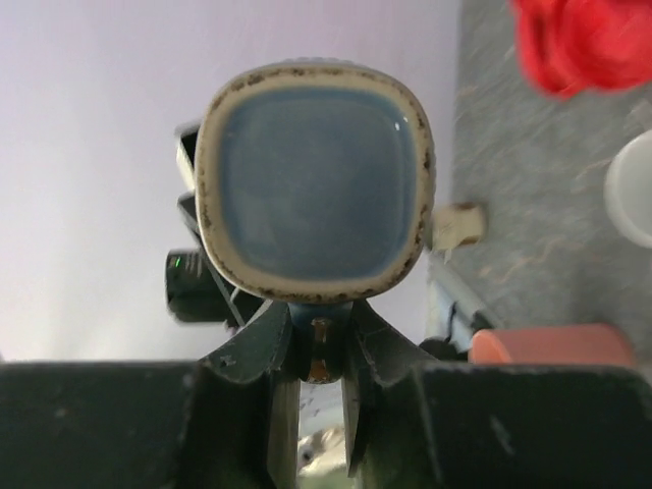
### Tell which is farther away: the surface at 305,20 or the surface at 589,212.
surface at 305,20

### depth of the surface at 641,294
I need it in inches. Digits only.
14.0

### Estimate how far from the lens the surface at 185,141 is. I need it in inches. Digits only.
11.1

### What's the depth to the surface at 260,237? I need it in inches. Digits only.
2.8

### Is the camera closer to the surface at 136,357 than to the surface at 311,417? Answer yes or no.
no

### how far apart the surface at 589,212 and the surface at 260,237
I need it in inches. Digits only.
17.2

